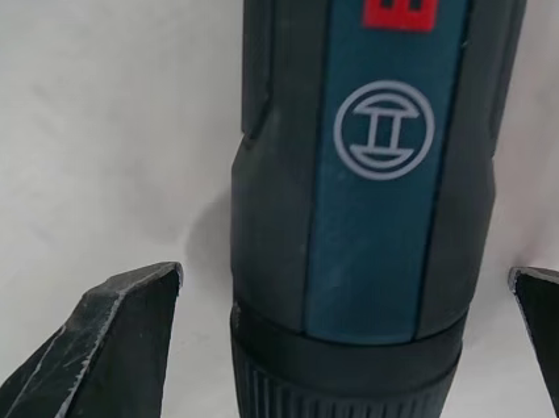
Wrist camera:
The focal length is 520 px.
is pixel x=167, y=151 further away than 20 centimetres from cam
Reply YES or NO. NO
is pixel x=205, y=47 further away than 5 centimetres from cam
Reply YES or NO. YES
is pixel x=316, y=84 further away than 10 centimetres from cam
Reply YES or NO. NO
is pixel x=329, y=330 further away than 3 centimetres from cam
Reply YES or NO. YES
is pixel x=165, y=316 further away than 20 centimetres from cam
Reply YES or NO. NO
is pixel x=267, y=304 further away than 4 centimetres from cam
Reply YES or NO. YES
